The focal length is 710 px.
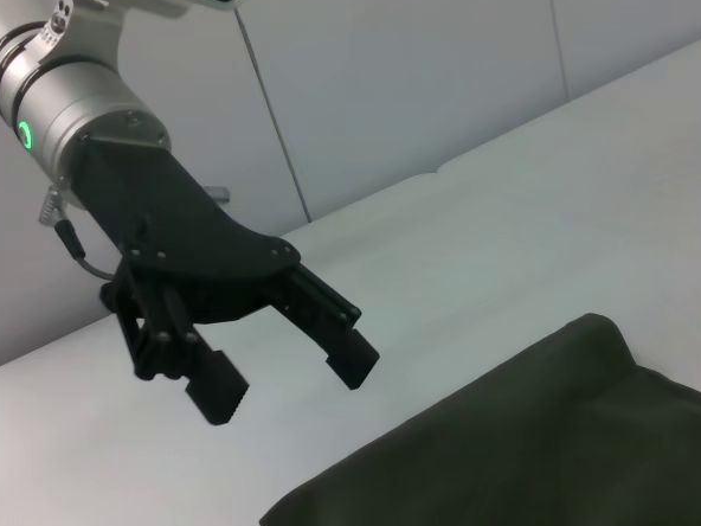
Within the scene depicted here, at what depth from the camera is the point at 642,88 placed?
0.892m

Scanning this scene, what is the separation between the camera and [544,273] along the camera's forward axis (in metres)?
0.563

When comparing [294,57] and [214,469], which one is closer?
[214,469]

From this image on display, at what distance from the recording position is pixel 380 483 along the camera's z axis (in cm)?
40.3

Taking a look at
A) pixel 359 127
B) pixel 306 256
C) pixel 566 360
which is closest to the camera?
pixel 566 360

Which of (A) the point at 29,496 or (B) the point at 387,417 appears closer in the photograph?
(B) the point at 387,417

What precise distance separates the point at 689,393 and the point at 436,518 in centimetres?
15.7

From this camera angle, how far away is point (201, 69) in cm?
78.2

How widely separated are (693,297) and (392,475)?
0.234m

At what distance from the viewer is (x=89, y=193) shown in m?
0.328

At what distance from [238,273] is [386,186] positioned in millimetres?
623

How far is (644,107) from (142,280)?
0.718 metres

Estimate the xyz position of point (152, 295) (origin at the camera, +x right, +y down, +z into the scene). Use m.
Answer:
(-0.075, 0.012, 0.272)

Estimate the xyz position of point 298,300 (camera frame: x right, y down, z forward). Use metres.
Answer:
(-0.022, 0.016, 0.309)

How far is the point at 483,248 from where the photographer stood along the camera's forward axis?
0.637m

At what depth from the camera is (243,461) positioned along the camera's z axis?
0.472m

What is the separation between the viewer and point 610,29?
960 millimetres

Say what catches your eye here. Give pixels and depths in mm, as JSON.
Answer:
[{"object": "pale wall", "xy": [441, 56], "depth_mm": 881}, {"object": "shirt", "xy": [535, 460], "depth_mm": 387}]
